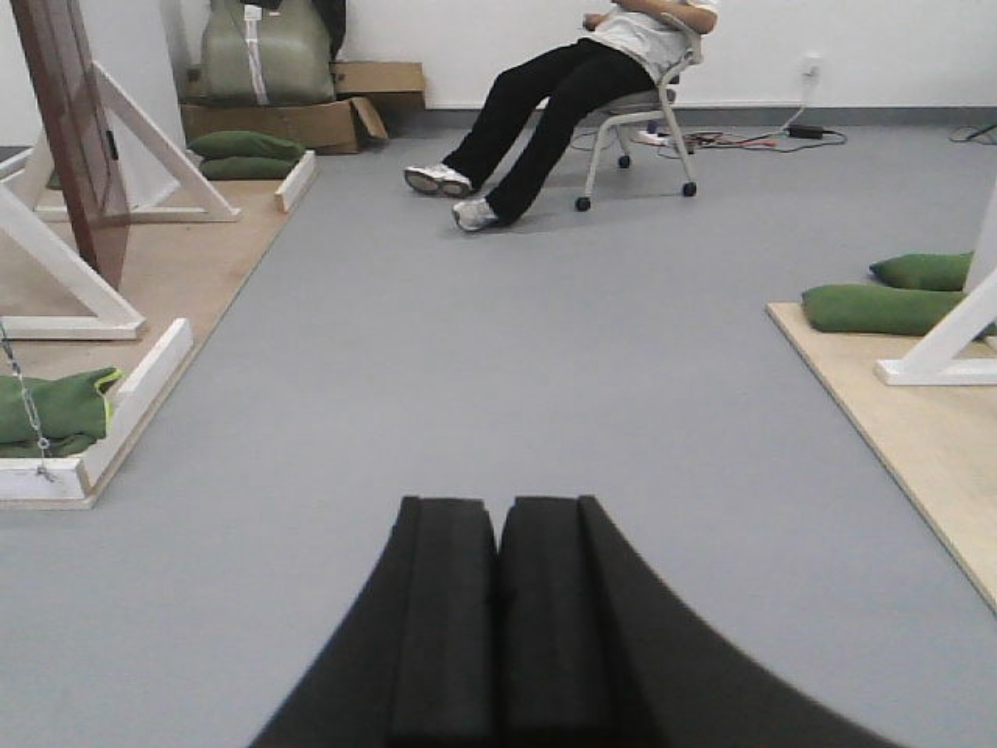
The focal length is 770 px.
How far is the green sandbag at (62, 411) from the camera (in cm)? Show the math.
Real span ~ 15.6 cm
Edges: (62, 377), (62, 455)
Span in pixels = 455 - 377 = 78 px
Distance from the camera = focal length * real span / span in pixels = 770 * 15.6 / 78 = 154.0 cm
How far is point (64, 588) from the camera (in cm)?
130.6
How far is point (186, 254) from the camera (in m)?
2.607
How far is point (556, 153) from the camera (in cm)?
282.3
